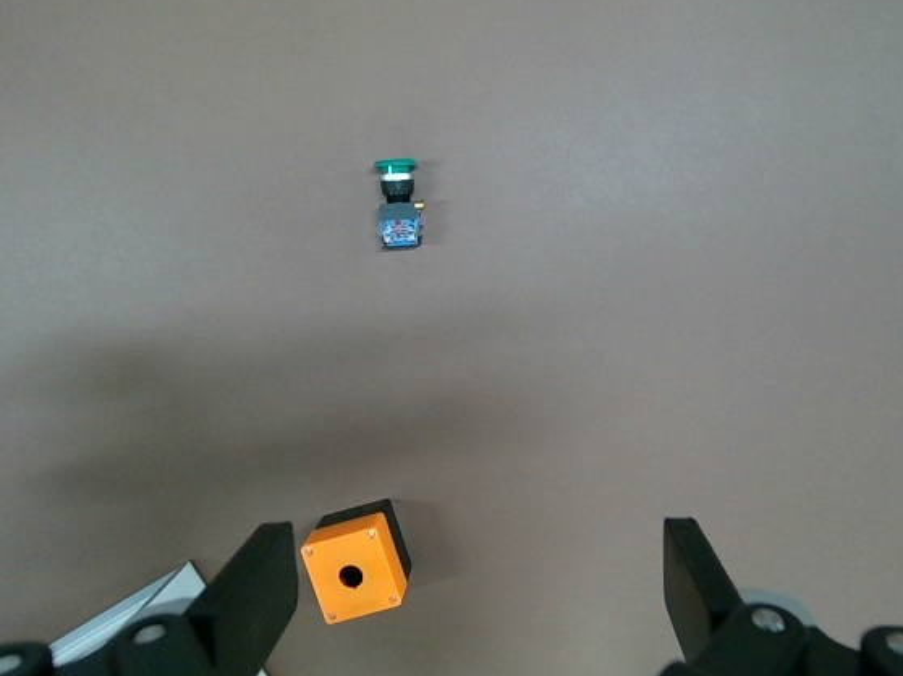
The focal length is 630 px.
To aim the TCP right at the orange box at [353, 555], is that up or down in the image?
down
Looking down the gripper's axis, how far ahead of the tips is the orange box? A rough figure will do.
37 cm
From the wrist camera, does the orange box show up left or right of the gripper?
left
